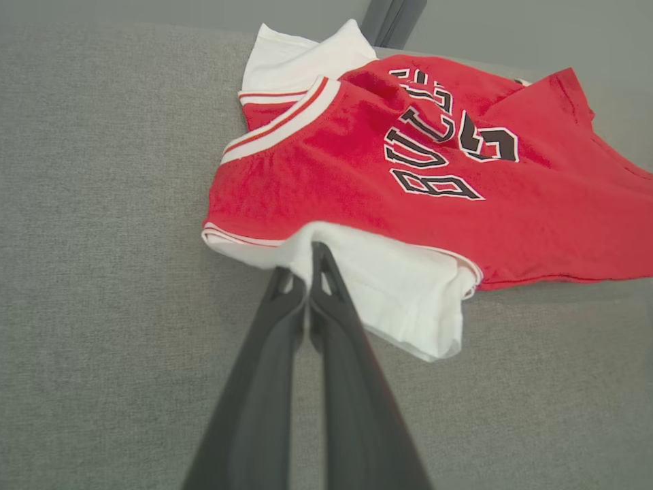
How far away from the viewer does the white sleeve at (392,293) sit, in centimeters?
About 16.4 cm.

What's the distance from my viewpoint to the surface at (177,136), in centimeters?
It's roughly 24.3 cm from the lens.

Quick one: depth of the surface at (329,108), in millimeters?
I'd say 237 mm.

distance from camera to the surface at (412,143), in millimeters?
Approximately 282 mm.

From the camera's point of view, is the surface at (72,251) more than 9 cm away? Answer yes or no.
Yes

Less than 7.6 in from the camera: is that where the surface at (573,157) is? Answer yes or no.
No

